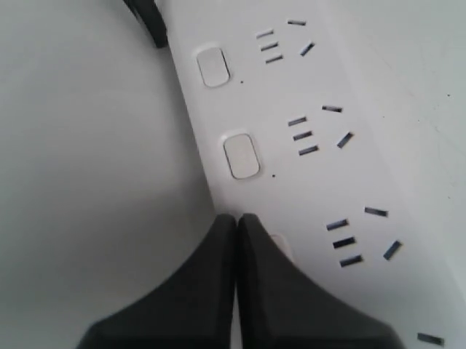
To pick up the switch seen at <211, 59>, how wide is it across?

0.011 metres.

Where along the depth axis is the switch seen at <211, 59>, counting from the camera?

0.148 metres.

